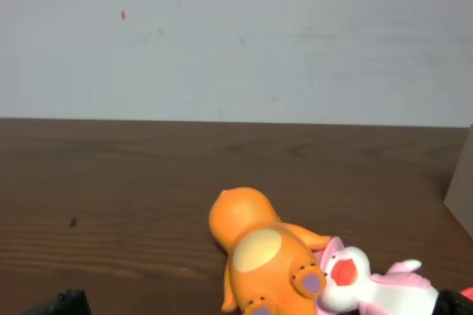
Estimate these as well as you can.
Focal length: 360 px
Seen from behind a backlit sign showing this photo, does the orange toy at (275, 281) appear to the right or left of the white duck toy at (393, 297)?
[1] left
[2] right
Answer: [2]
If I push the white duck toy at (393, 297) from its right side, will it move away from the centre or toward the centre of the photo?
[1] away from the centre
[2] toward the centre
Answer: [2]
